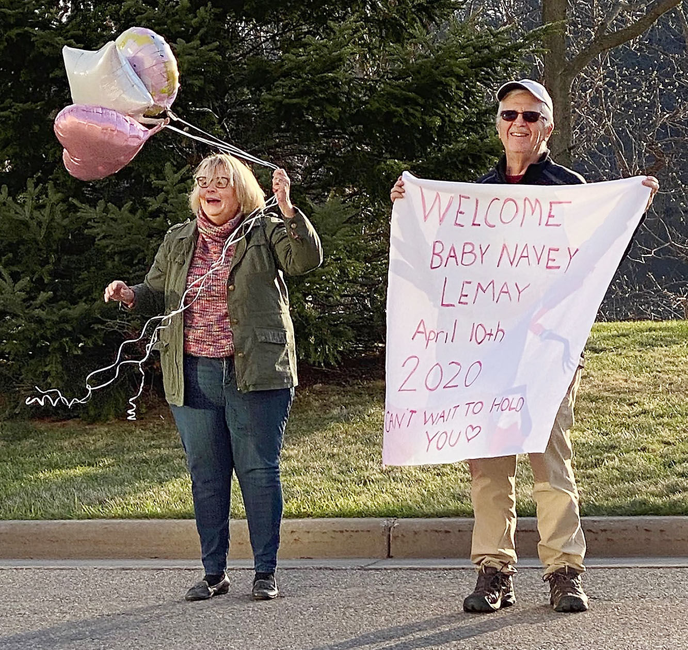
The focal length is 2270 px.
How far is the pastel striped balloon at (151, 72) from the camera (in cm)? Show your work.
Edges: (132, 27), (168, 110)
Actual size ≈ 39.6 cm
Size in pixels = √((168 - 132)² + (110 - 27)²) = 90 px
Distance from the camera = focal length × actual size / size in pixels = 2270 × 39.6 / 90 = 998.8 cm
